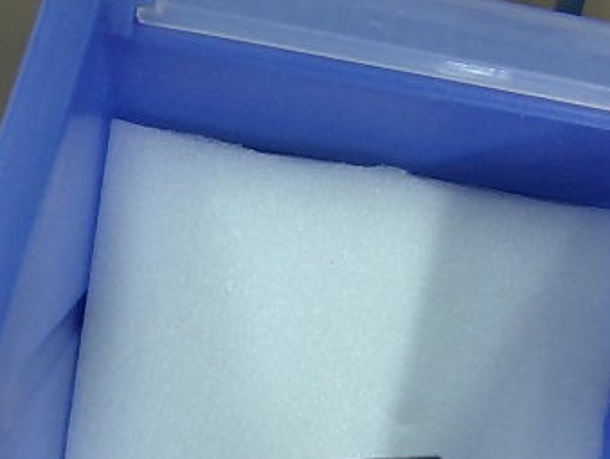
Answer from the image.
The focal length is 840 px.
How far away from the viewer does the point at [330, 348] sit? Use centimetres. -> 25.7
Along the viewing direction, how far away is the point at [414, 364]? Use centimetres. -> 26.1
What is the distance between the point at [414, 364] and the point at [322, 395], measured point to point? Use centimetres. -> 3.1
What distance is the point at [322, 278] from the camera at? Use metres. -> 0.255
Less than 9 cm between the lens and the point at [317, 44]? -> No.
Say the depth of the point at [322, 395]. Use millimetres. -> 258
